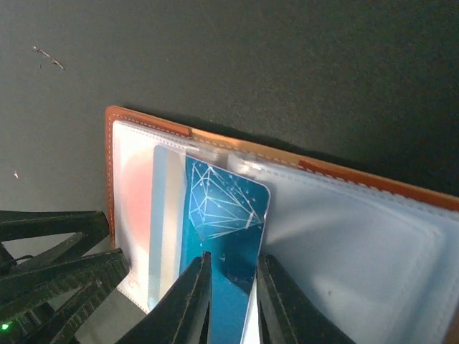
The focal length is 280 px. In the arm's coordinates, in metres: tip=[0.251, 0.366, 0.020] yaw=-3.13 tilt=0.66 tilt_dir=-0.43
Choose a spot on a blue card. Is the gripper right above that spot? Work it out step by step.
Blue card: pixel (226, 244)
Where the gripper would land: (236, 269)
Gap right in the image ≈ -0.004 m
Gap up in the image ≈ 0.008 m
Image right, in the arm's axes = (cos(yaw), sin(yaw)) = (cos(-3.13), sin(-3.13)) = (-1.000, -0.012)
Image up, in the arm's axes = (-sin(yaw), cos(yaw)) = (0.012, -1.000)
Move = gap right × image right + gap up × image up = -0.004 × (-1.000, -0.012) + 0.008 × (0.012, -1.000) = (0.004, -0.008) m
Goal = tip + move = (0.251, 0.366) + (0.004, -0.008) = (0.255, 0.358) m
Length of the move = √(0.004² + (-0.008)²) = 0.009 m
Lined up (within 0.02 m)? 0.009 < 0.02, so yes
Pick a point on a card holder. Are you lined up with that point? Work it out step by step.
Card holder: pixel (344, 236)
Where the gripper would land: (236, 269)
Gap right in the image ≈ 0.033 m
Gap up in the image ≈ 0.019 m
Image right, in the arm's axes = (cos(yaw), sin(yaw)) = (cos(-3.13), sin(-3.13)) = (-1.000, -0.012)
Image up, in the arm's axes = (-sin(yaw), cos(yaw)) = (0.012, -1.000)
Move = gap right × image right + gap up × image up = 0.033 × (-1.000, -0.012) + 0.019 × (0.012, -1.000) = (-0.033, -0.019) m
Goal = tip + move = (0.251, 0.366) + (-0.033, -0.019) = (0.218, 0.347) m
Length of the move = √((-0.033)² + (-0.019)²) = 0.038 m
Lined up (within 0.02 m)? 0.038 ≥ 0.02, so no
